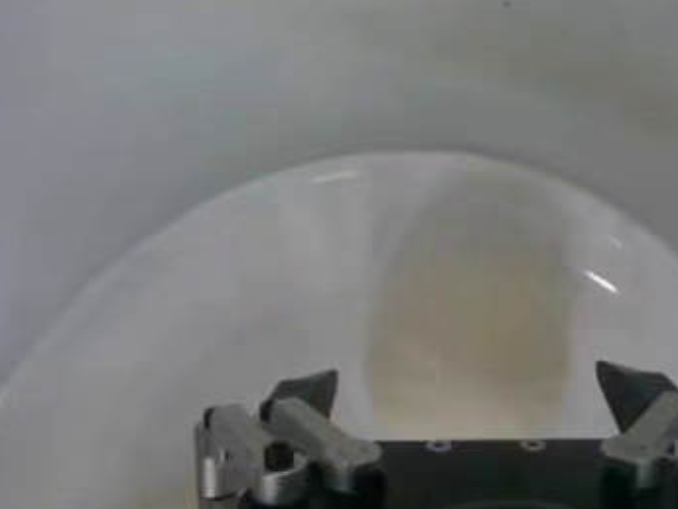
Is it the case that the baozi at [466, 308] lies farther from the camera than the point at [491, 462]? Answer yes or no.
Yes.
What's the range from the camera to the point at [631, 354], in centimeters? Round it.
The point at [631, 354] sits about 25 centimeters away.
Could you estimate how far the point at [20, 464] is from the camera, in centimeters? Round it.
The camera is 23 centimeters from the point at [20, 464].
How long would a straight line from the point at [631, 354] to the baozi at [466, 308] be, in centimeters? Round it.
They're about 7 centimeters apart.
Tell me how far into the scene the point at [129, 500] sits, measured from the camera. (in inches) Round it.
Approximately 10 inches.
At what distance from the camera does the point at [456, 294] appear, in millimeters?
247 millimeters, roughly.
